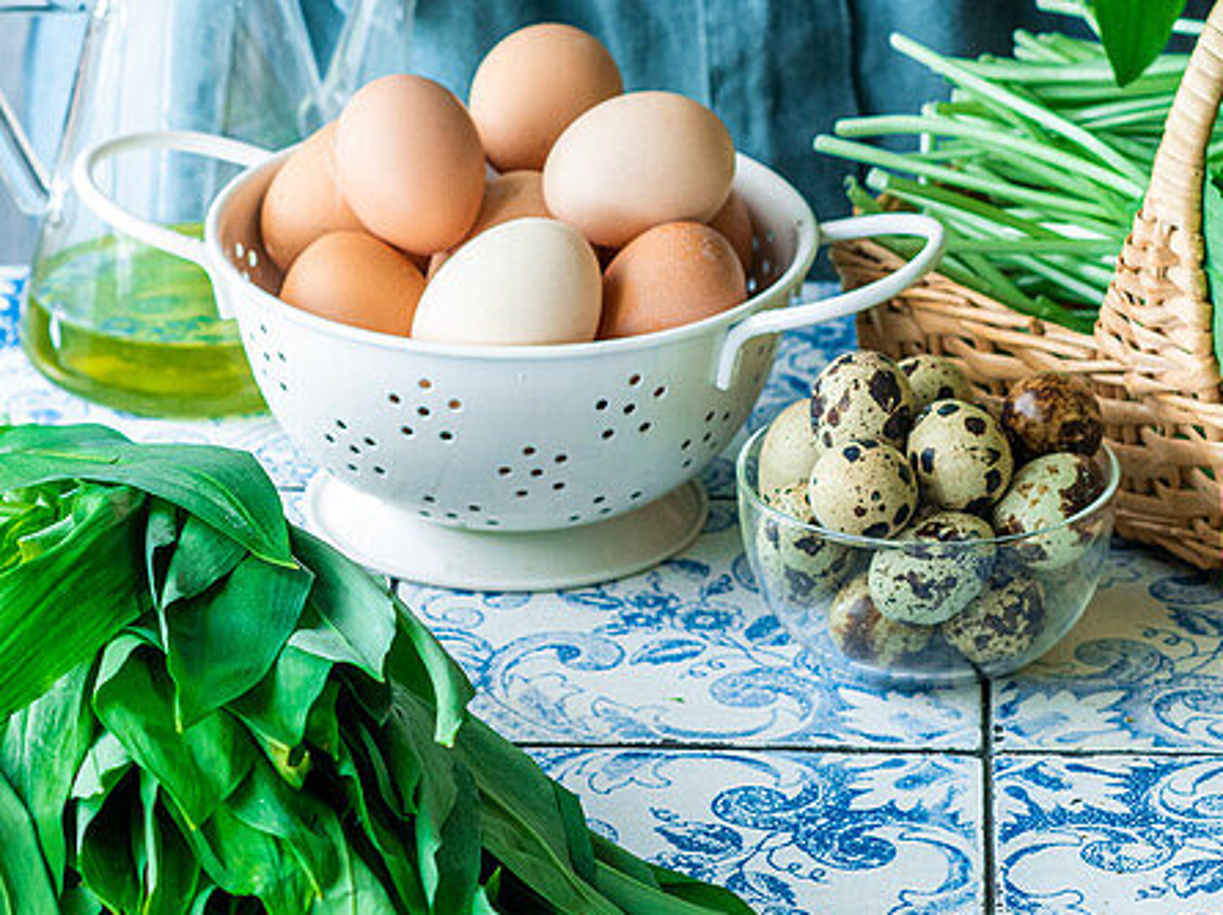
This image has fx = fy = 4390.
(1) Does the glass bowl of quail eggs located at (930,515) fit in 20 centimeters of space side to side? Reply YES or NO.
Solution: YES
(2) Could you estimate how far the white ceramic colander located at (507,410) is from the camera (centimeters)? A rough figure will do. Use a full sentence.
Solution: The white ceramic colander located at (507,410) sits 125 centimeters from the camera.
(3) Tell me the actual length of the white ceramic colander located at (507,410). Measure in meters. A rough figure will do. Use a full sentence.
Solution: The longest measurement of the white ceramic colander located at (507,410) is around 0.24 meters.
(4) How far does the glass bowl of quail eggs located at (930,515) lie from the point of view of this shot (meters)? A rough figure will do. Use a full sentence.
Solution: The range from the camera to the glass bowl of quail eggs located at (930,515) is 1.23 meters.
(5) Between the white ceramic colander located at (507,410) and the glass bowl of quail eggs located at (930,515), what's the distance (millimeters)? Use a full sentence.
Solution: The 3D distance between the white ceramic colander located at (507,410) and the glass bowl of quail eggs located at (930,515) comes to 124 millimeters.
